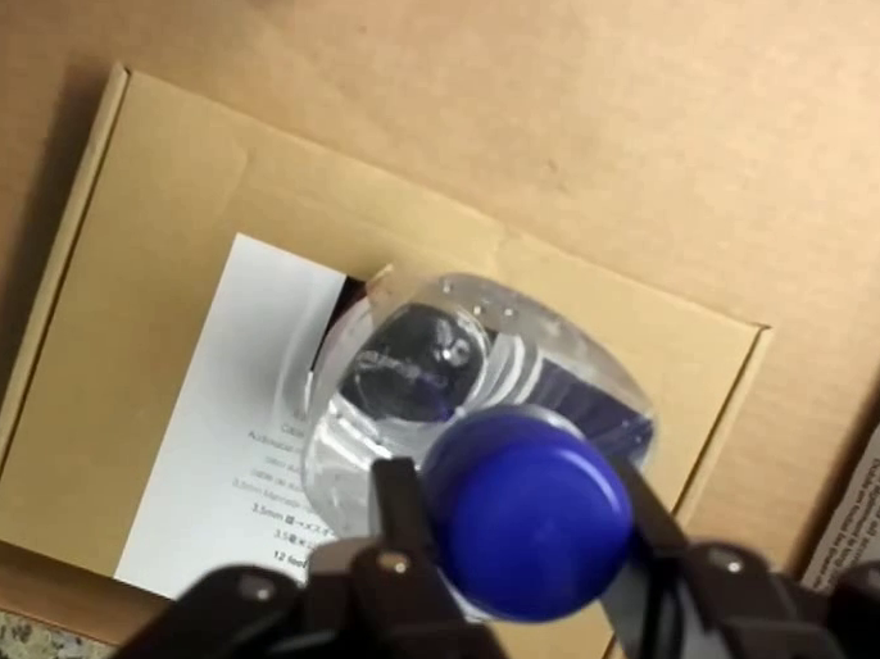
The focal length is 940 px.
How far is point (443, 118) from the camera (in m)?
0.322
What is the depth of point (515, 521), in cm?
14.7
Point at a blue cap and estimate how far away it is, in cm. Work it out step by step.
Position in the image: (525, 490)
Opposite edges: (505, 409), (556, 619)
Size in pixels = sqrt((556 - 505)^2 + (619 - 409)^2) = 216 px
Physical size ≈ 3.5 cm
Distance = focal length * physical size / size in pixels = 940 * 3.5 / 216 = 15.2 cm
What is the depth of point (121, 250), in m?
0.305
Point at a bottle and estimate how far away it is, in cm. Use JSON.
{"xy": [468, 349], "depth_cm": 20.4}
